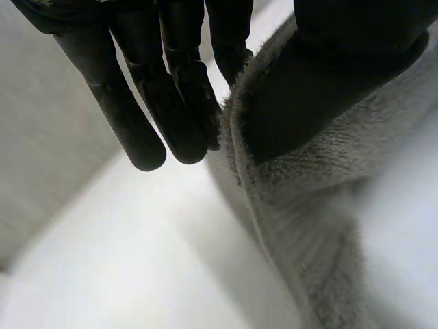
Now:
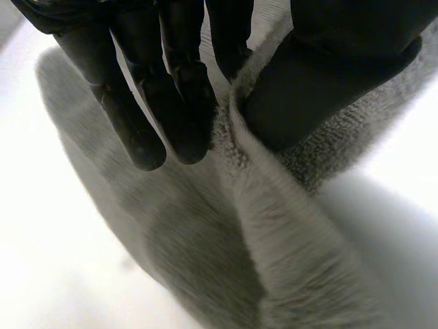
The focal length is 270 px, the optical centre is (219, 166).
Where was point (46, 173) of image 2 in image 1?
[123, 296]
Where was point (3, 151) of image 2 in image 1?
[89, 260]
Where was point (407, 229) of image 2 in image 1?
out of view
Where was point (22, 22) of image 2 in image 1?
hidden
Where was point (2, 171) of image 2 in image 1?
[84, 282]
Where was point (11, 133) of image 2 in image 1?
[100, 242]
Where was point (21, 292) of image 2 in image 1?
out of view
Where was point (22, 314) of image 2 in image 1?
out of view
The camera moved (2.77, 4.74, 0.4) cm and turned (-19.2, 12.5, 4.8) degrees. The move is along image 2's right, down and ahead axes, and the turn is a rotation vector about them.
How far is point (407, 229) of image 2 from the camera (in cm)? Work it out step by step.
Match in image 1: out of view, so can't triangulate
Estimated depth ≈ 16.6 cm
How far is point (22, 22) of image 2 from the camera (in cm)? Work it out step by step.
Match in image 1: hidden, so can't triangulate
Estimated depth ≈ 52.7 cm
